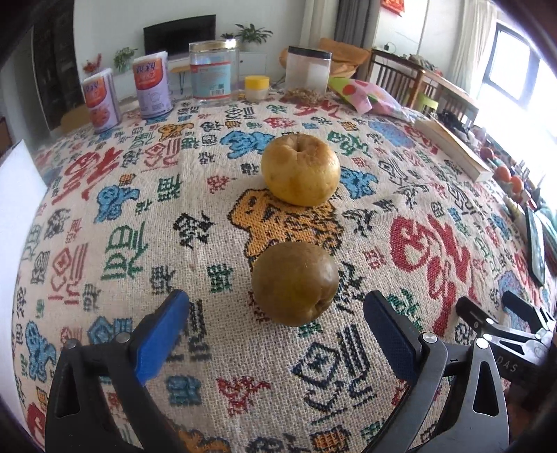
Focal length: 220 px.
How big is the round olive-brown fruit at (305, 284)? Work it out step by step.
Physical span ≈ 4.6 cm
Edges: (252, 284), (338, 284)
Apparent span = 338 - 252 = 86 px
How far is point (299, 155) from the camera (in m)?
0.154
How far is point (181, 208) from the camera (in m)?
0.176
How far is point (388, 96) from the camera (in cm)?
38.2
